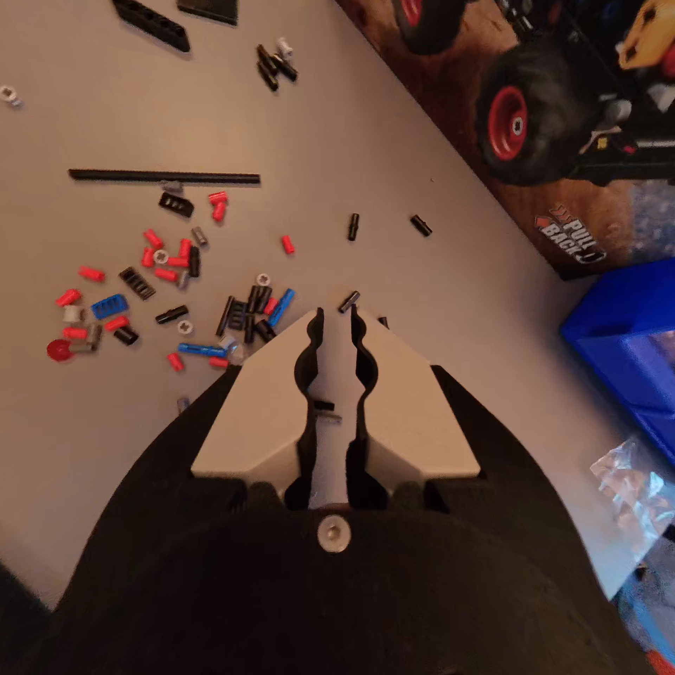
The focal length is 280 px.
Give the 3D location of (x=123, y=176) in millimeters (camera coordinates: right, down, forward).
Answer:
(-114, -86, 151)

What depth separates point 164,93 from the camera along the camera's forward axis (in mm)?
160

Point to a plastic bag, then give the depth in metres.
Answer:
[635,493], 0.203 metres

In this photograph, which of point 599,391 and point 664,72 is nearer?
point 664,72

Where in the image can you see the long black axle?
(164,177)

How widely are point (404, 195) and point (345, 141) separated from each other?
0.051 m

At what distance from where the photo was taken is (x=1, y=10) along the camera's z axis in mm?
144

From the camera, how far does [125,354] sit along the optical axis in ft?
0.502

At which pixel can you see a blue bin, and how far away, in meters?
(628, 347), 0.158 meters

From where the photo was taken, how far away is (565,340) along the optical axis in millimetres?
211

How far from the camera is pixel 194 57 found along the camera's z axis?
0.537 ft

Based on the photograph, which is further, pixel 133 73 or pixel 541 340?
pixel 541 340

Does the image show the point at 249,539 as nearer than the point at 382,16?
Yes

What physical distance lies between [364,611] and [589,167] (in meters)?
0.213

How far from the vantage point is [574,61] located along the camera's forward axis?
0.125 m

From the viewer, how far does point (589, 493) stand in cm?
21.1

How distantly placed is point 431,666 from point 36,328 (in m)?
0.204

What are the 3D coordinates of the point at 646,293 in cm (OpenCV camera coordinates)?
(18.1, -2.6, 16.6)

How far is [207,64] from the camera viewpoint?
16.5 cm

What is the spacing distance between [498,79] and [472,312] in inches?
5.06
